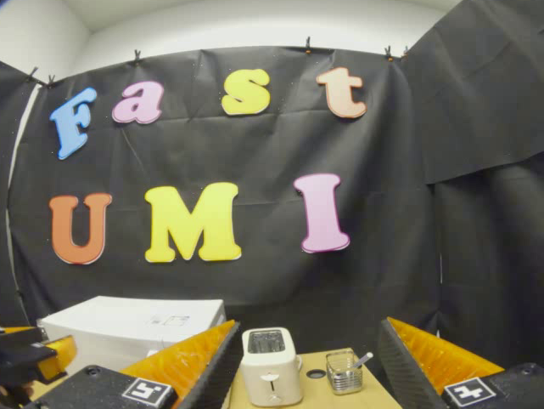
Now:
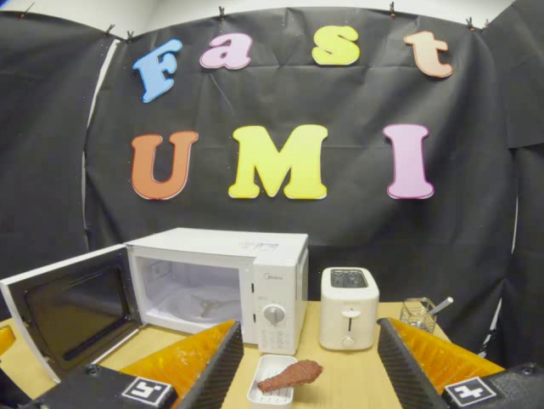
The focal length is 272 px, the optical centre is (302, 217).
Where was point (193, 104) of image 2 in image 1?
[106, 162]
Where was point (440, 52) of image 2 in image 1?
[354, 89]
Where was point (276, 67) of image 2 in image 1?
[185, 120]
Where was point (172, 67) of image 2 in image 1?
[86, 120]
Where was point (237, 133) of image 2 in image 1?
[148, 195]
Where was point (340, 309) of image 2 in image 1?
[259, 373]
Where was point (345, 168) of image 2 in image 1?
[258, 226]
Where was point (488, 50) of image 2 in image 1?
[405, 81]
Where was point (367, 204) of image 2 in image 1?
[282, 260]
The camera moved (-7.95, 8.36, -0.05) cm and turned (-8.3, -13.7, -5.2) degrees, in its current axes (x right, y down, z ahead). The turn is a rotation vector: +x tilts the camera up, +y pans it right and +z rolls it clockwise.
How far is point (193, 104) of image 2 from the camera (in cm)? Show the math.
In image 1: (106, 162)
Lens distortion: too large to triangulate
Depth by eye ≈ 95.8 cm
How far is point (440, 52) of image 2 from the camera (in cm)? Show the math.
In image 1: (354, 89)
Lens distortion: too large to triangulate
Depth by eye ≈ 84.4 cm
